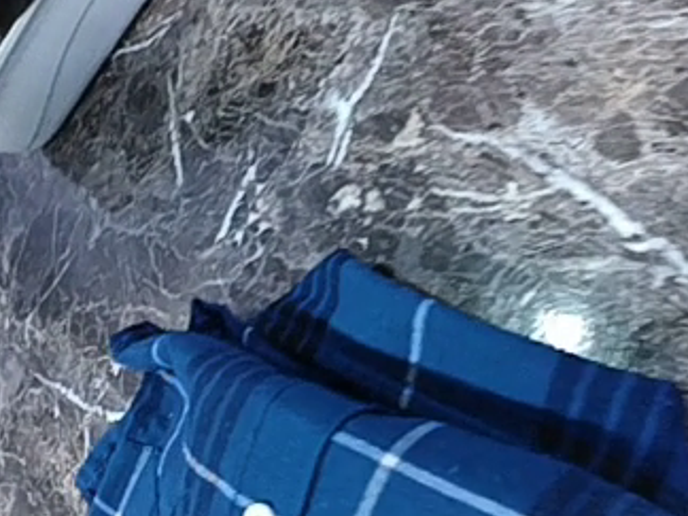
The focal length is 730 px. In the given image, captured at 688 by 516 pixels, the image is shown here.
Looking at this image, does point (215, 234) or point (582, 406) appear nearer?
point (582, 406)

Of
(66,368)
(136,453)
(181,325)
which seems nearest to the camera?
(136,453)

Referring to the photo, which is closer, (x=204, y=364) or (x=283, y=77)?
(x=204, y=364)

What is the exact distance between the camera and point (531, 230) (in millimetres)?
222

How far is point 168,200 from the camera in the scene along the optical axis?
0.37 m

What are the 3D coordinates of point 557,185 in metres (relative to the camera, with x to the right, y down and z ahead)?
(0.066, -0.023, 0.220)

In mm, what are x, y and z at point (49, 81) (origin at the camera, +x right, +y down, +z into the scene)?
(-204, -123, 468)

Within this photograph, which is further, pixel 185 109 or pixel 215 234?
pixel 185 109

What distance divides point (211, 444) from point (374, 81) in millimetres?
159

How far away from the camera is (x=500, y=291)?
0.736 ft

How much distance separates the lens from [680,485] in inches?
6.25

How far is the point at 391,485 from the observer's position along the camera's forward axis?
0.542 feet

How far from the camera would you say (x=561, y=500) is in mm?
145

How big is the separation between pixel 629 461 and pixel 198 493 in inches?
5.08

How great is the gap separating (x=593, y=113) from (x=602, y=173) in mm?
21

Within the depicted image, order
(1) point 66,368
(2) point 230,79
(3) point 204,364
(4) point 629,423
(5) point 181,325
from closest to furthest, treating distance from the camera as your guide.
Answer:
1. (4) point 629,423
2. (3) point 204,364
3. (5) point 181,325
4. (2) point 230,79
5. (1) point 66,368

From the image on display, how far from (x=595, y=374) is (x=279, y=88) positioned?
0.22 m

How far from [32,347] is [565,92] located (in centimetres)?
37.4

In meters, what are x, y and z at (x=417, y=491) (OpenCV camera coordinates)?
(0.016, 0.054, 0.161)

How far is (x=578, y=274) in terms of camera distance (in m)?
0.21

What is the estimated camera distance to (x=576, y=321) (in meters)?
0.20

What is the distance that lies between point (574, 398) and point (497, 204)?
0.08 meters

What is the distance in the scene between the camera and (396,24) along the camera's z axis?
29.4 cm
